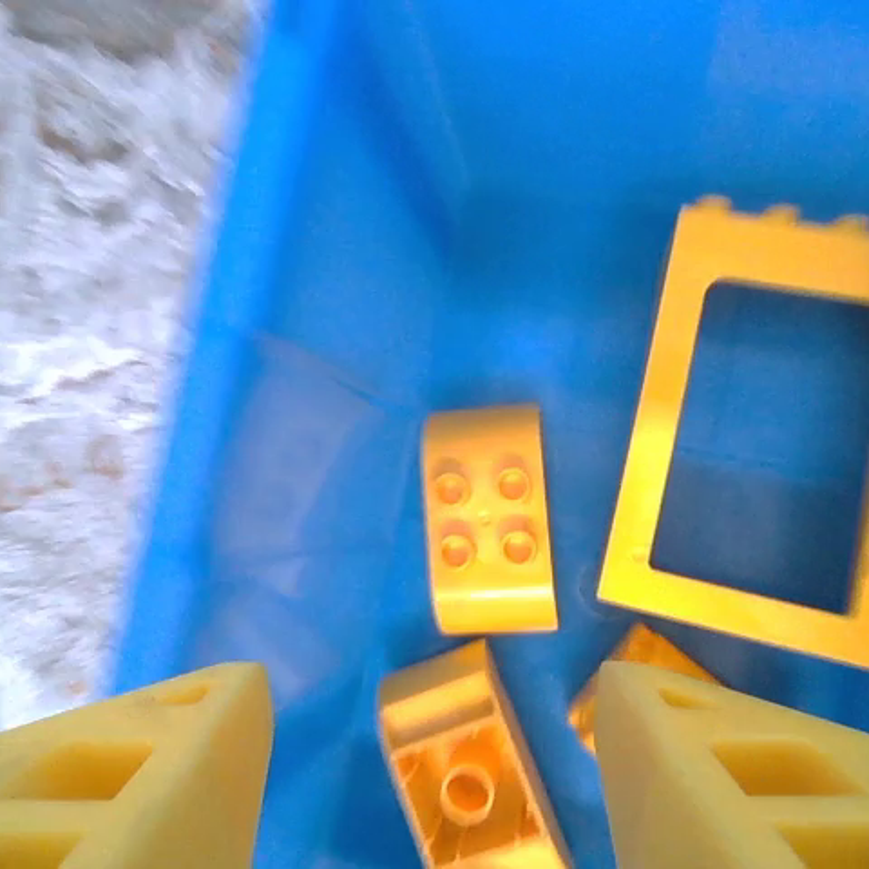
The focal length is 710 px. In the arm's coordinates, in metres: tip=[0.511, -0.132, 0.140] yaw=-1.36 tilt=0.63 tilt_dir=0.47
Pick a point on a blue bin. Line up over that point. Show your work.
Blue bin: pixel (467, 172)
Going straight down, the gripper lands at: (497, 627)
Offset right in the image: about -0.005 m
Offset up in the image: about 0.124 m
Image right, in the arm's axes = (cos(yaw), sin(yaw)) = (cos(-1.36), sin(-1.36)) = (0.209, -0.978)
Image up, in the arm's axes = (-sin(yaw), cos(yaw)) = (0.978, 0.209)
Move = offset right * image right + offset up * image up = -0.005 * (0.209, -0.978) + 0.124 * (0.978, 0.209) = (0.120, 0.031) m
New position = tip + move = (0.511, -0.132) + (0.120, 0.031) = (0.631, -0.101) m
Length of the move = sqrt(0.120^2 + 0.031^2) = 0.124 m
Lined up to begin with (within 0.02 m)? 0.124 >= 0.02, so no
